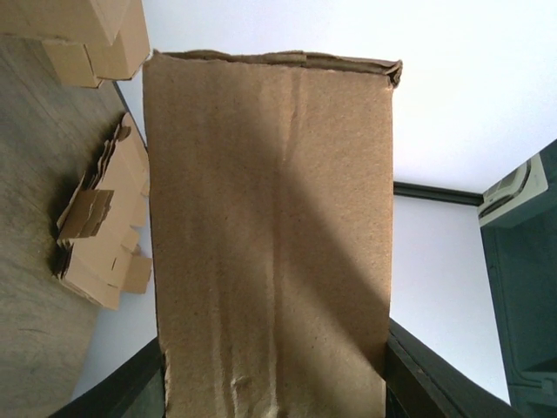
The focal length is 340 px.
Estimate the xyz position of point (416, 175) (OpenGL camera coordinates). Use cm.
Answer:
(36.7, 10.0, -92.8)

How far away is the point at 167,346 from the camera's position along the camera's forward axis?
0.233ft

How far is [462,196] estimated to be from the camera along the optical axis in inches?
38.10

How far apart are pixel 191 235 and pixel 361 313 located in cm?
4.0

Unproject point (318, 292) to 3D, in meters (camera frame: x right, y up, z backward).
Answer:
(0.008, -0.017, -0.072)

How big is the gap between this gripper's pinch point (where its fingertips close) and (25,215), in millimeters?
512

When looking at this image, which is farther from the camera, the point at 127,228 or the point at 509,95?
the point at 127,228

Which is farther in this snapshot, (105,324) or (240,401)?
(105,324)

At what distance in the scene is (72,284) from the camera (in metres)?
0.565

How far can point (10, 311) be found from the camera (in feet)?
1.501

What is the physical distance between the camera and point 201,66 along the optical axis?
65 millimetres

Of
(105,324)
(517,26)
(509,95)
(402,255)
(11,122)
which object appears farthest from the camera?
(402,255)

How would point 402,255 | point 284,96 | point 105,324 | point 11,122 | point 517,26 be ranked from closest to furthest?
point 284,96, point 11,122, point 517,26, point 105,324, point 402,255

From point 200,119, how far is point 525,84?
74.8cm

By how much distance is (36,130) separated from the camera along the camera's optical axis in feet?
1.518

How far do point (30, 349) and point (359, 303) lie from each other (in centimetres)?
62.2

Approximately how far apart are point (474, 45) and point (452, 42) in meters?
0.037

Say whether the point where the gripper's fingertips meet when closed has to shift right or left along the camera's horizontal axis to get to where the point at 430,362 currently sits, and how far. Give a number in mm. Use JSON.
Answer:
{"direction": "right", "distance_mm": 27}

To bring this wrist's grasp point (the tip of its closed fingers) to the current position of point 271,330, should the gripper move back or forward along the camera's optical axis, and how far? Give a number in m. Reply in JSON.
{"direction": "back", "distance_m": 0.023}

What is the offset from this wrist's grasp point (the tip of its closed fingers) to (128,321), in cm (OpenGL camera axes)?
(-34.9, -21.4, -67.1)

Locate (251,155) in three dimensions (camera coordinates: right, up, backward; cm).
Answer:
(-0.6, 1.1, -6.8)

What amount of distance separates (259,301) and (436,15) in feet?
1.949

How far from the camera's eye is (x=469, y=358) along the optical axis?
31.59 inches

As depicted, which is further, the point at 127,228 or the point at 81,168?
the point at 127,228

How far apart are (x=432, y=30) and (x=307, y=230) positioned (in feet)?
1.959

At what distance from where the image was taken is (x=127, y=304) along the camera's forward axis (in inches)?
30.74

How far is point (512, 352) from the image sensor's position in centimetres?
219.2
